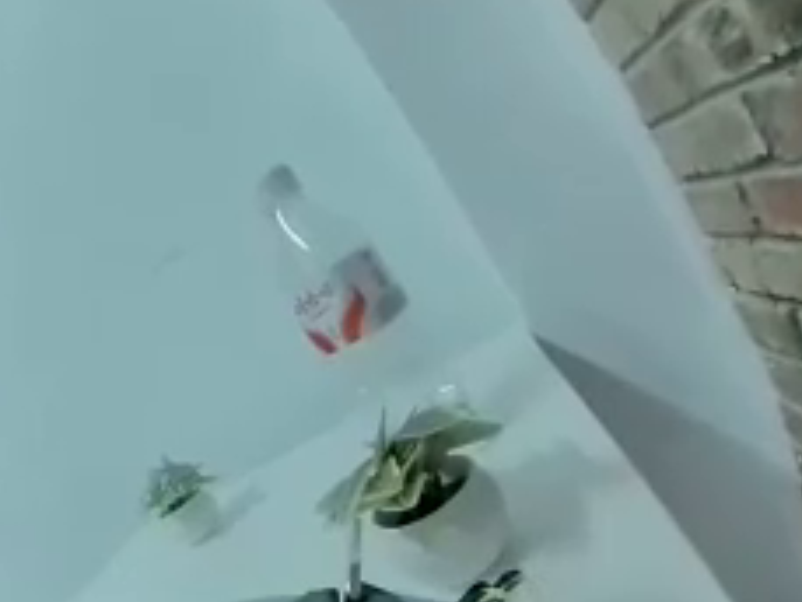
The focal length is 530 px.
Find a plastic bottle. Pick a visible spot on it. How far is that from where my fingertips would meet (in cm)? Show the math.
Where the fingertips would meet: pixel (315, 595), depth ≈ 10.7 cm
Plastic bottle: pixel (344, 299), depth ≈ 31.3 cm
Ahead = object depth − fingertip depth = 31.3 − 10.7 = 20.6 cm
Right of the fingertips ≈ 0.5 cm
Down from the fingertips ≈ -8.0 cm
Distance = √(ahead² + right² + down²) = √(20.6² + 0.5² + (-8.0)²) = 22.1 cm
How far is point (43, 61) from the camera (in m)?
0.693
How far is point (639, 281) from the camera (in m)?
0.485
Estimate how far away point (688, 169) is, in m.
0.410
